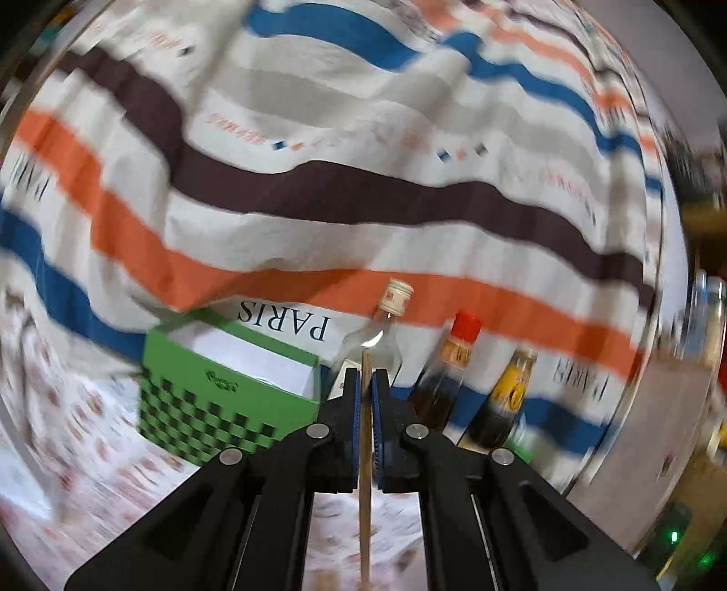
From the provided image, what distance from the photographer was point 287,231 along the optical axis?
0.271m

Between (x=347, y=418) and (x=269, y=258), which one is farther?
(x=269, y=258)

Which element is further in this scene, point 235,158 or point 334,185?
point 235,158

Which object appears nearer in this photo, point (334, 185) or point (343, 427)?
point (343, 427)

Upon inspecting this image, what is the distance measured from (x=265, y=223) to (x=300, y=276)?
0.289 ft

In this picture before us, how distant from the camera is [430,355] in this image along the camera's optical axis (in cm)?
33.2

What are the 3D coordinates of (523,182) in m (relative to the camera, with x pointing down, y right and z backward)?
(-0.179, 0.238, -0.333)

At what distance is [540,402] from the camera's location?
1.255 feet

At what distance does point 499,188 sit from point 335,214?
22.7cm

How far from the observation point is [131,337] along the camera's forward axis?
257 millimetres

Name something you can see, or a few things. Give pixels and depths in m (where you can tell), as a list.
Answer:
- creased striped cloth (318, 190): 0.262 m
- glossy green checkered box (218, 400): 0.217 m
- clear glass bottle (382, 332)

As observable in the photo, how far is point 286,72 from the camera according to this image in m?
0.259

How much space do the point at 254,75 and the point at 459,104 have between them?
295 mm

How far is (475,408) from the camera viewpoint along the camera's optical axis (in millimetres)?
346

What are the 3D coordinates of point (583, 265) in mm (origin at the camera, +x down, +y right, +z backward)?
(-62, 366, -351)

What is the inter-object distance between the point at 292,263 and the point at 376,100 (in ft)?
0.684

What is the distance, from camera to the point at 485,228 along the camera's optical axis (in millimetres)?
334

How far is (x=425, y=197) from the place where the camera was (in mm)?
354
